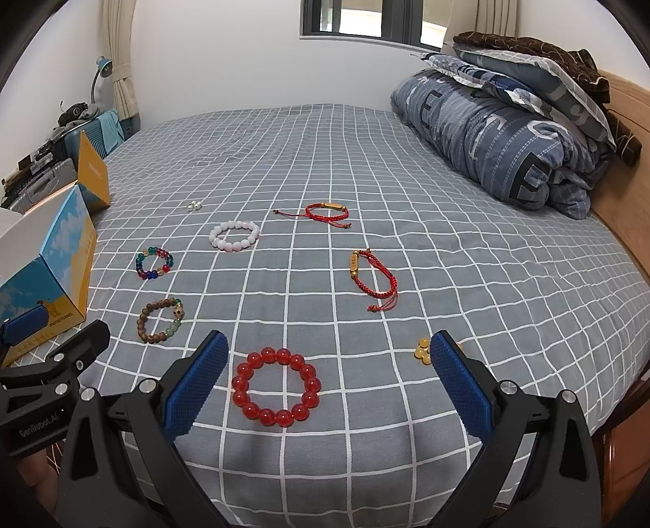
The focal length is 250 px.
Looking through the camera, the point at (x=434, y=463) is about 13 centimetres away.
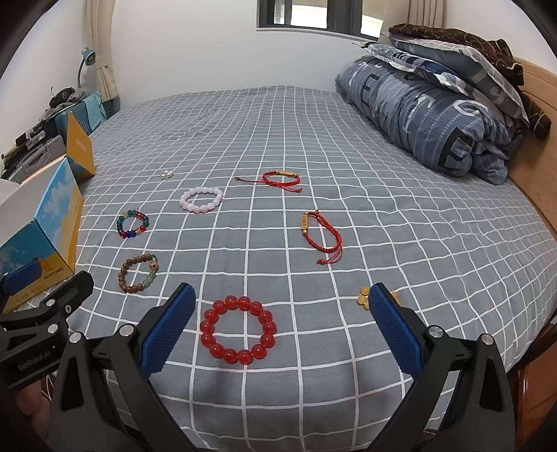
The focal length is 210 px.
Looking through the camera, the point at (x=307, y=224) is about 30 centimetres away.
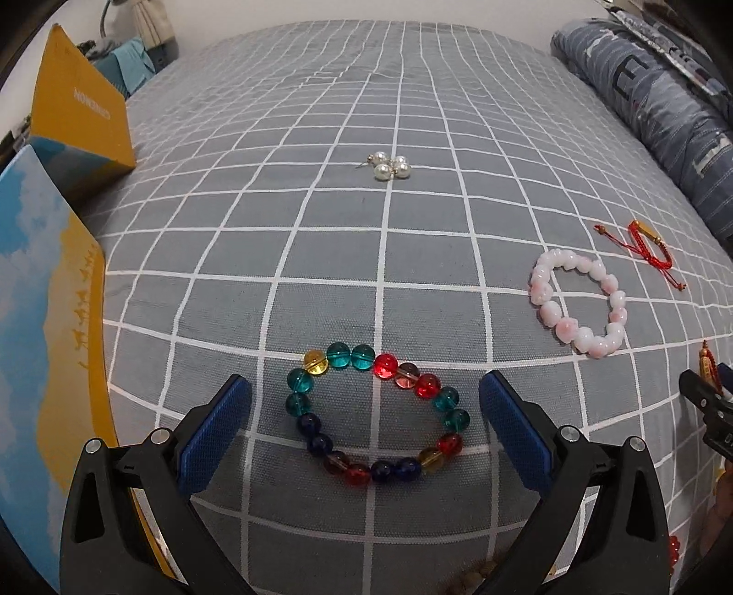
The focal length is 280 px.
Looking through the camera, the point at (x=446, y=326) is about 12 centimetres away.
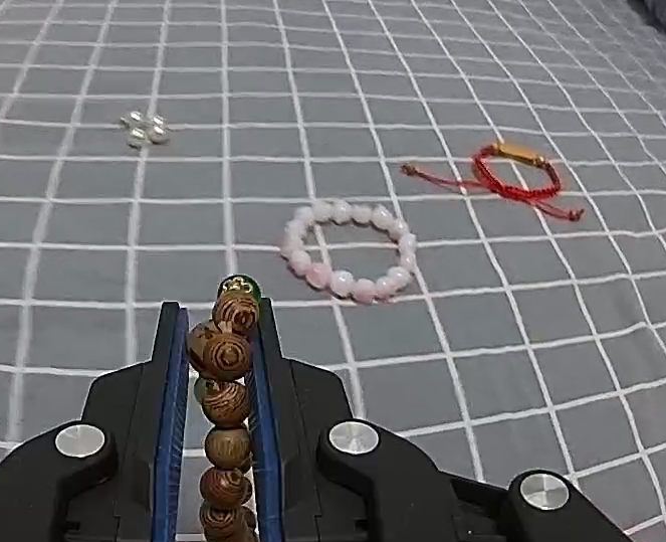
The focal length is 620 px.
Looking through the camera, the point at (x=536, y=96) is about 49 centimetres away.
